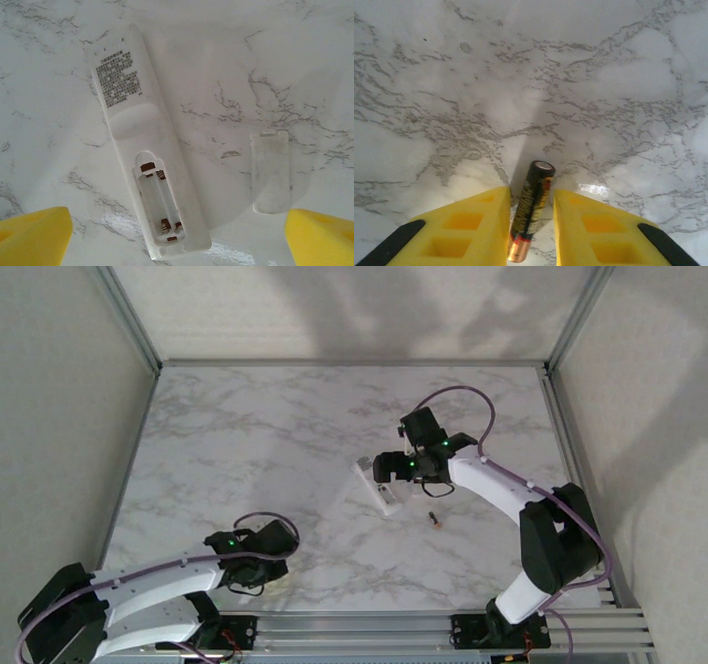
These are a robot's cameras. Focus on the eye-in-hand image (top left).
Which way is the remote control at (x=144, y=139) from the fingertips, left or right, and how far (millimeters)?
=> 26 mm to the left.
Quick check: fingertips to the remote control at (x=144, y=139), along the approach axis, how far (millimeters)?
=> 77 mm.
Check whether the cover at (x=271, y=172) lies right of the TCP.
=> Yes.
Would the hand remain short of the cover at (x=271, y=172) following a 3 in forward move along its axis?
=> No.
